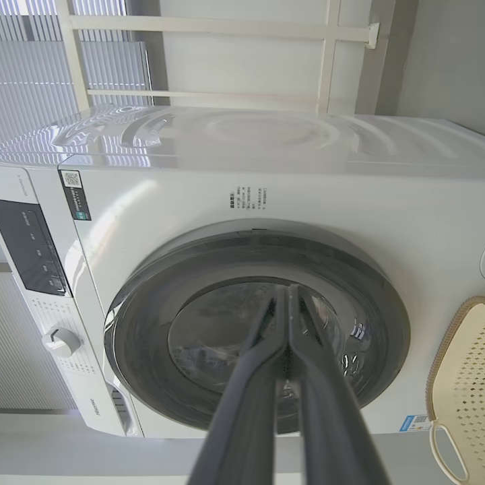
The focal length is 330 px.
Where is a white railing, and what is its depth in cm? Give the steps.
Pixel: (329, 31)
Opposite edges: (67, 56), (333, 56)
Size in pixels = 333 - 67 = 266 px
Actual size ~ 77.4 cm
Depth = focal length * actual size / size in pixels = 330 * 77.4 / 266 = 96.0 cm
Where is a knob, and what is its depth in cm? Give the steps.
Pixel: (60, 341)
Opposite edges: (49, 330), (72, 353)
Size in pixels = sqrt((72 - 49)**2 + (353 - 330)**2) = 33 px
Actual size ~ 4.8 cm
Depth = focal length * actual size / size in pixels = 330 * 4.8 / 33 = 48.0 cm
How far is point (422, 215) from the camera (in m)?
0.429
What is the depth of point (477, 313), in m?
0.509
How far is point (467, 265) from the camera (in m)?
0.480
